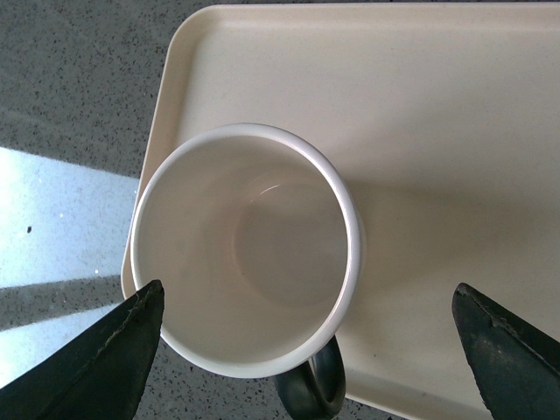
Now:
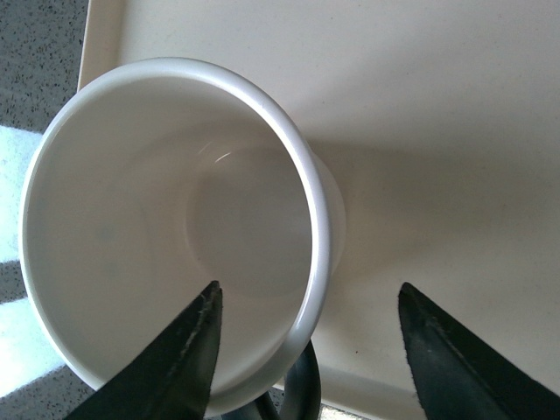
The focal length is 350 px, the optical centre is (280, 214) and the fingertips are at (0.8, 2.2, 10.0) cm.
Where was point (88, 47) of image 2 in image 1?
[161, 102]
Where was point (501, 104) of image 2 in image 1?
[491, 155]
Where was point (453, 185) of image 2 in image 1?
[454, 216]
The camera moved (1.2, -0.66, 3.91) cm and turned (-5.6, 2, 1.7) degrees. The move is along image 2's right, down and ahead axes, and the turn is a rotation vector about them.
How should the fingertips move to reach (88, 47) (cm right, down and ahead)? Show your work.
In image 1: (161, 102)
Lens distortion: small
With the camera's turn undone = (161, 102) rotated by (5.6, -2, -1.7) degrees = (138, 65)
Disparity in x = 138 − 88 = 50 px
Pixels from centre = 138 − 280 = -142 px
Depth = (focal length × move right − pixels from centre × move ahead) ÷ disparity = (350 × 1.2 − (-142) × 3.91) ÷ 50 = (420 − (-555.22)) ÷ 50 = 975.22 ÷ 50 = 19.5 cm
Right of the camera = (x − centre x) × depth ÷ focal length = (88 − 280) × 19.5 ÷ 350 = -10.7 cm
Down from the camera = (y − centre y) × depth ÷ focal length = (47 − 214) × 19.5 ÷ 350 = -9.3 cm
Offset = (right, down, depth) − fingertips = (-10.7, -9.3, 19.5) − (0.8, 2.2, 10.0) = (-11.5, -11.5, 9.5) cm
Would closing now pinch that exact spot? no
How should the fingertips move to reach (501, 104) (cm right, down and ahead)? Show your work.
In image 1: (491, 155)
Lens distortion: small
With the camera's turn undone = (491, 155) rotated by (5.6, -2, -1.7) degrees = (477, 115)
Disparity in x = 477 − 501 = -24 px
Pixels from centre = 477 − 280 = 197 px
Depth = (focal length × move right − pixels from centre × move ahead) ÷ disparity = (350 × 1.2 − 197 × 3.91) ÷ (-24) = (420 − 770.27) ÷ (-24) = -350.27 ÷ (-24) = 14.6 cm
Right of the camera ≈ 9.4 cm
Down from the camera ≈ -4.6 cm
Offset = (right, down, depth) − fingertips = (9.4, -4.6, 14.6) − (0.8, 2.2, 10.0) = (8.6, -6.8, 4.6) cm
Would closing now pinch that exact spot? no
